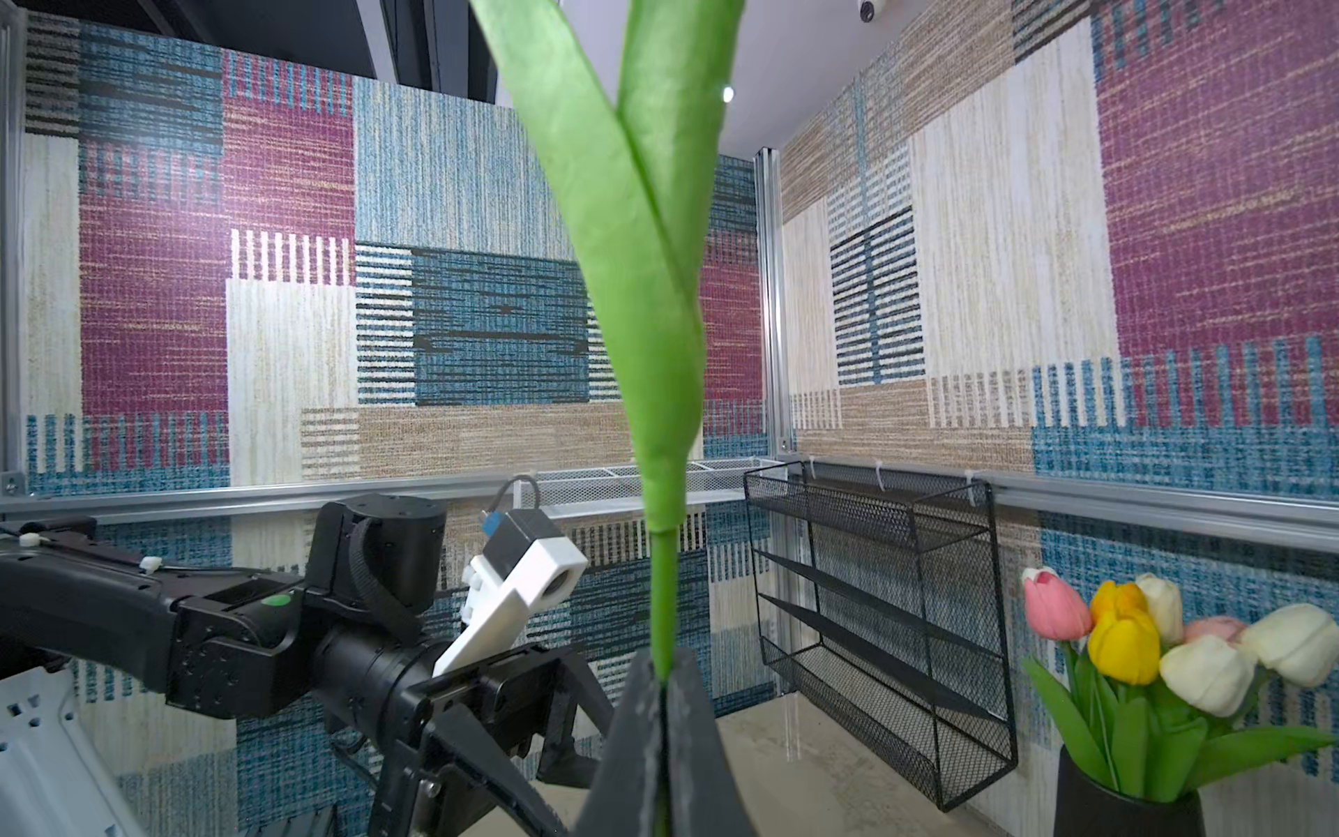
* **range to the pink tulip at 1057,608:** 0.342 meters
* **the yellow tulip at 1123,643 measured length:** 0.047 meters
